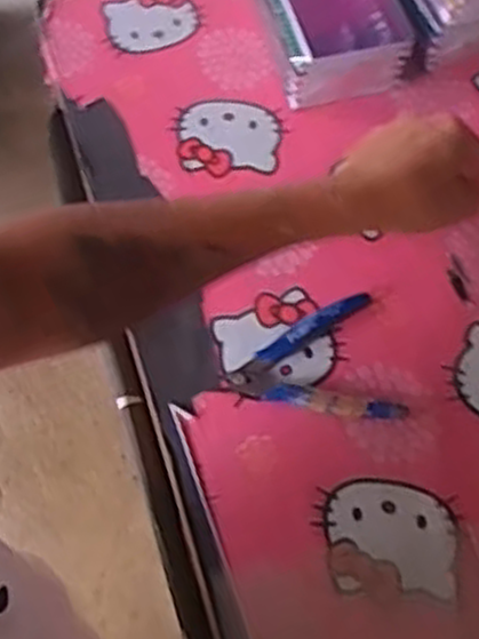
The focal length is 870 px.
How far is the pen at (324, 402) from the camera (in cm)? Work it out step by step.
Edge pixels: (240, 391), (407, 418)
Actual span parallel to the image plane: about 11.0 cm
Span in pixels = sqrt((407 - 240)^2 + (418 - 391)^2) = 169 px
Depth = focal length * actual span / span in pixels = 870 * 11.0 / 169 = 56.6 cm
